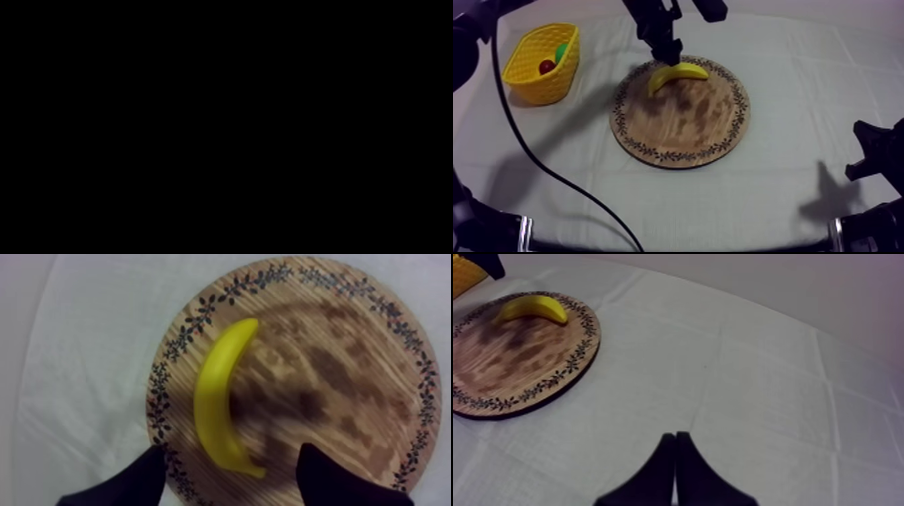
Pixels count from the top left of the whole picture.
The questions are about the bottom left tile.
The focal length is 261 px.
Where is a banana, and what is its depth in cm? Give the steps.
Position in the image: (218, 398)
Opposite edges: (224, 332), (231, 470)
Size in the image = √((231 − 224)² + (470 − 332)²) = 138 px
Real size ≈ 15.0 cm
Depth = focal length × real size / size in the image = 261 × 15.0 / 138 = 28.4 cm
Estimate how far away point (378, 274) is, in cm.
24.2
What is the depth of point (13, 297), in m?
0.33
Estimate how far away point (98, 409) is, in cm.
31.9
